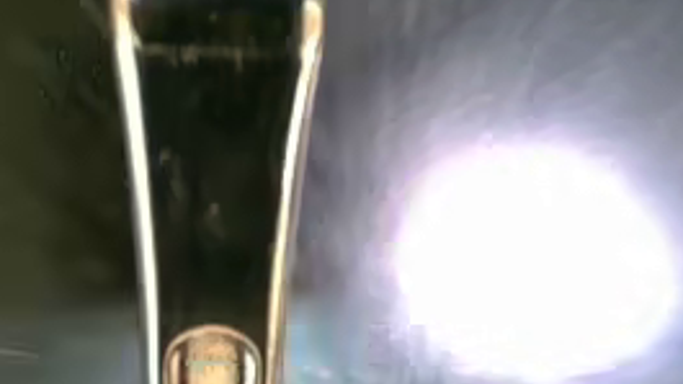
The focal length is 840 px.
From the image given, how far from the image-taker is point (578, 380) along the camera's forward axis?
0.128 metres

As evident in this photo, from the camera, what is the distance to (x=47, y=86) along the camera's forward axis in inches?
4.06

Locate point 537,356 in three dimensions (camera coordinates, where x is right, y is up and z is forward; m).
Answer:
(0.027, -0.024, 0.126)

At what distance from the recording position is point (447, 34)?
10.9 cm

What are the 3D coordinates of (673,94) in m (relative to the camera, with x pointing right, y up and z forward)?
(0.041, 0.012, 0.116)

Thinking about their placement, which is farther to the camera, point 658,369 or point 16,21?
point 658,369

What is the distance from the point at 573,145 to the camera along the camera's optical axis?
0.380ft

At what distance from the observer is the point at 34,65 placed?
0.335 feet

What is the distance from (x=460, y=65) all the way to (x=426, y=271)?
0.093ft

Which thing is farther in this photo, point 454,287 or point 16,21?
point 454,287

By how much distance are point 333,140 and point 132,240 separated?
0.099 ft

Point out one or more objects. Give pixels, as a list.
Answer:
- wrench shaft (217,176)

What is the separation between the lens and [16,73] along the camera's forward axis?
10.2 cm

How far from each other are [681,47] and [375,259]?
46 millimetres

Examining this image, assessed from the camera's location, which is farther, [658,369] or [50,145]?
[658,369]

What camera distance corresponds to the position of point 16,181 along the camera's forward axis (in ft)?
0.349

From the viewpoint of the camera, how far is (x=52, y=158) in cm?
10.6

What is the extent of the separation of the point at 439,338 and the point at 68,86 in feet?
0.205
